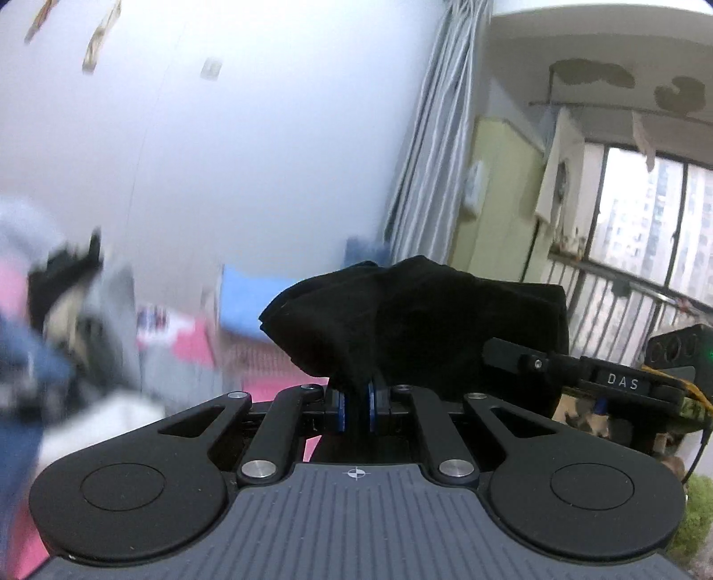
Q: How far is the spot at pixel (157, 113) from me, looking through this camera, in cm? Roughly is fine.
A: 111 cm
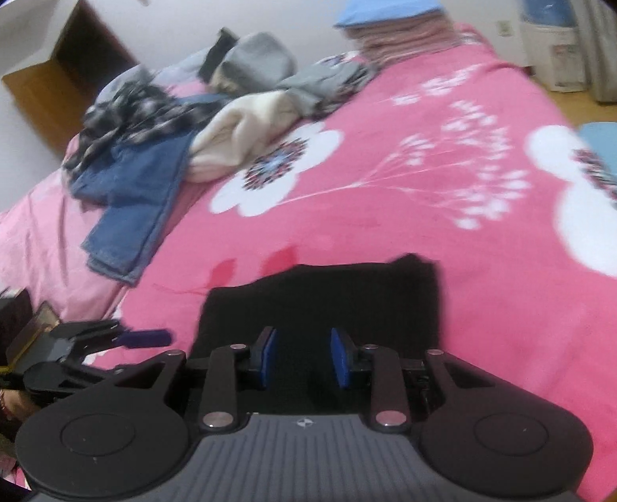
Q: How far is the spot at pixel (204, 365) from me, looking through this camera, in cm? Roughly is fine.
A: 8 cm
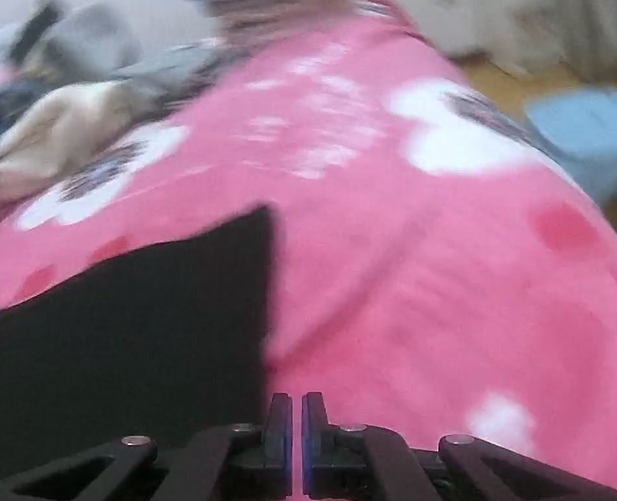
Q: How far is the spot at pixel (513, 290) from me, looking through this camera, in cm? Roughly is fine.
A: 21 cm
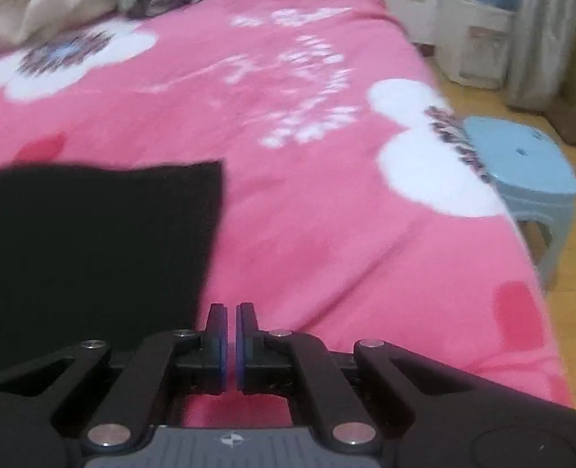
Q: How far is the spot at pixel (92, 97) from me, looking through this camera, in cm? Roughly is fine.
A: 35 cm
